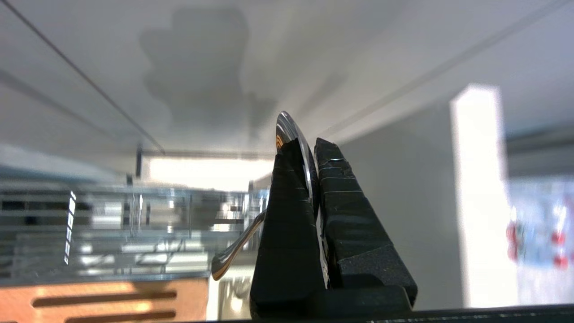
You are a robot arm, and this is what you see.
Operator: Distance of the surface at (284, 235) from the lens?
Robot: 8.3 centimeters
